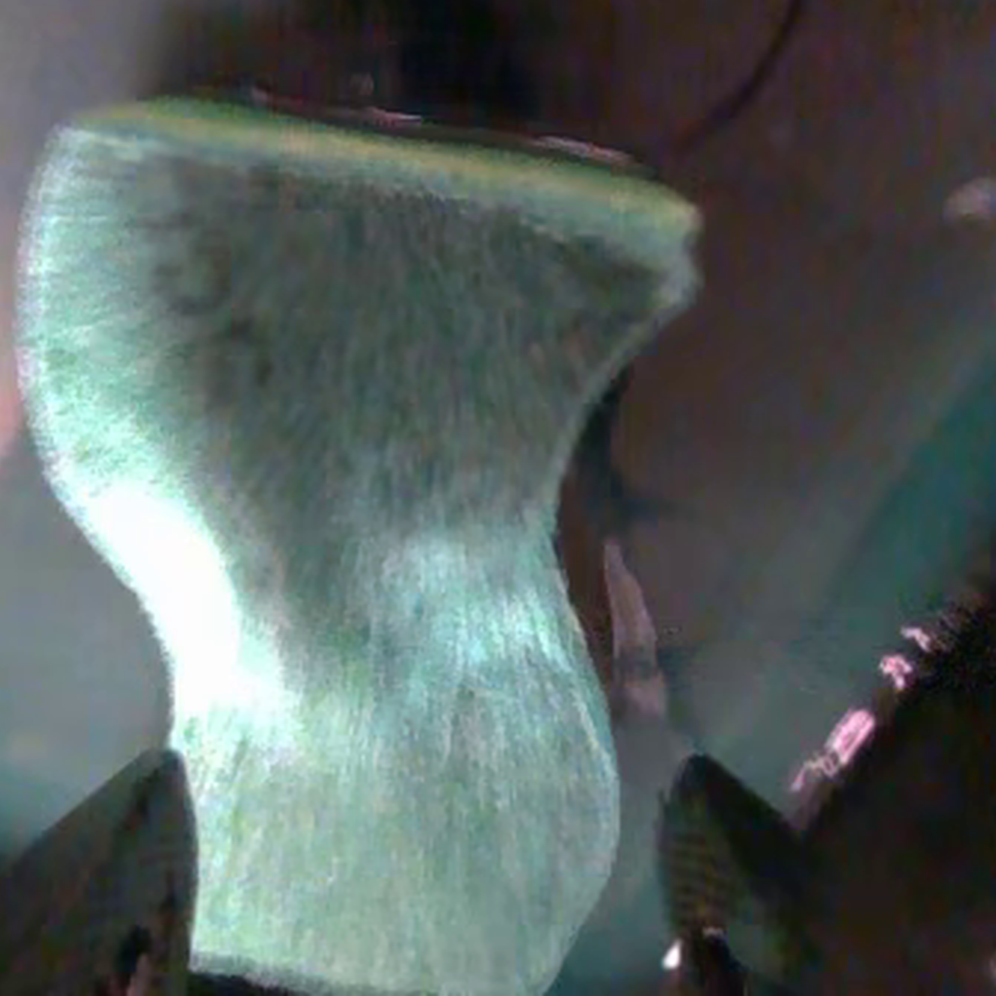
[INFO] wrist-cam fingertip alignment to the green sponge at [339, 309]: Left by 0.8 cm, then up by 4.3 cm
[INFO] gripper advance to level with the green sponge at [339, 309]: 2.3 cm
